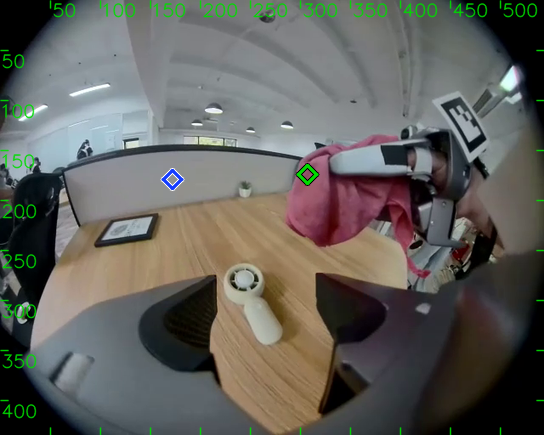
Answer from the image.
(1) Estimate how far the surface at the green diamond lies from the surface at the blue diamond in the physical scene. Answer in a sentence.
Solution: The straight-line distance between the surface at the blue diamond and the surface at the green diamond is 22.6 inches.
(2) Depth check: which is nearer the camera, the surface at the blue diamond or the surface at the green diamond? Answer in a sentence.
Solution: Of the surface at the blue diamond and the surface at the green diamond, the camera is closer to the surface at the green diamond.
